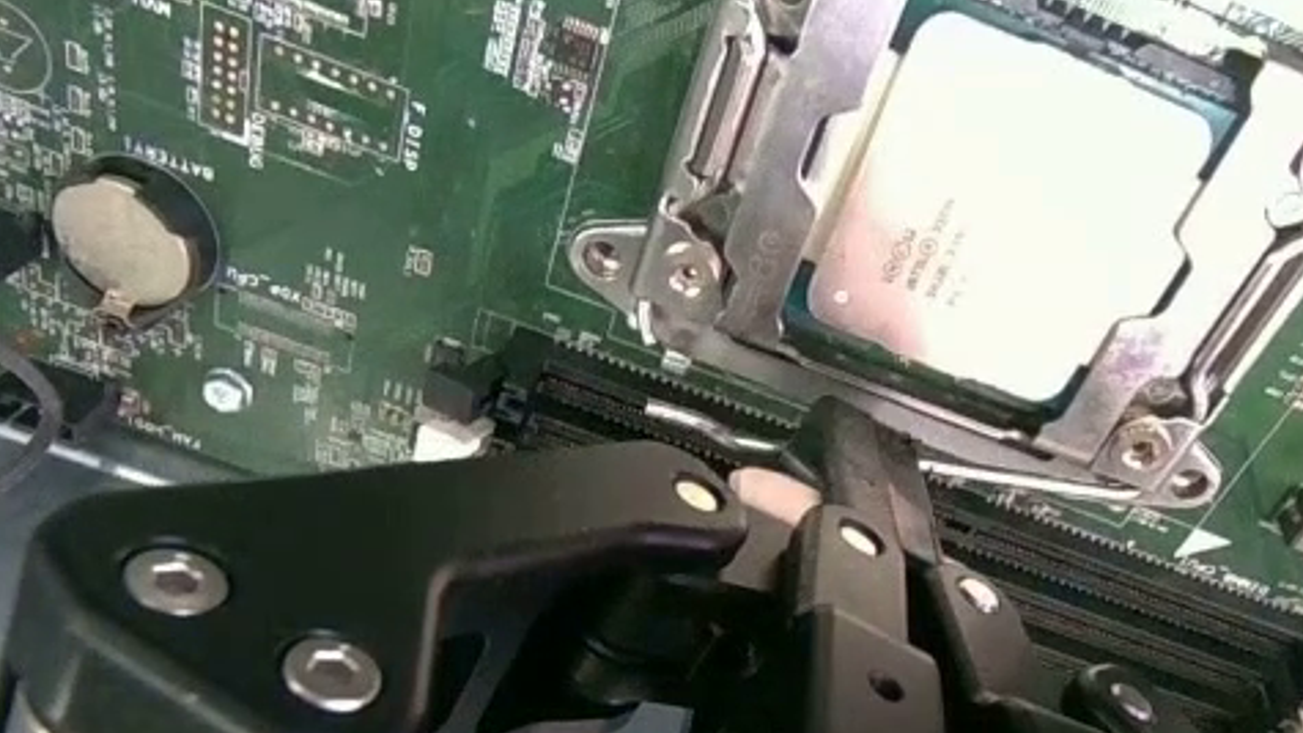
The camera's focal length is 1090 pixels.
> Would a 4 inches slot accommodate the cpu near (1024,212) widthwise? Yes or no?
Yes.
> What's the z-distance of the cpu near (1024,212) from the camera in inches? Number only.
5.4
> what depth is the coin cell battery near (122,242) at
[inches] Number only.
6.1
